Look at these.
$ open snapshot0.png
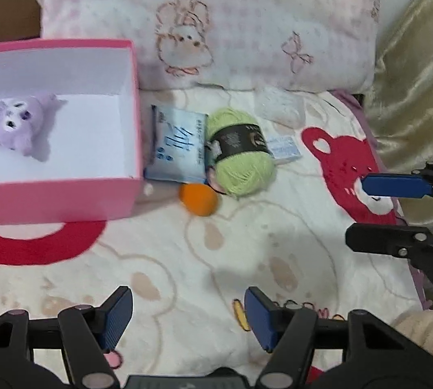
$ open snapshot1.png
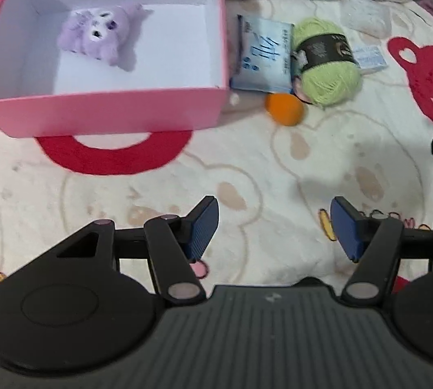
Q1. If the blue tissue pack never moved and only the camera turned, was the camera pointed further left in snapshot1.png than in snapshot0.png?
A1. yes

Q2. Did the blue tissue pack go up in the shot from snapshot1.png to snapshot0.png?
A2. no

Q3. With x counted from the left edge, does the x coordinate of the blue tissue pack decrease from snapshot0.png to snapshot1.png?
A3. no

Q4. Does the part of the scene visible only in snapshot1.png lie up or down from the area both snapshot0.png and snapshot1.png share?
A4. down

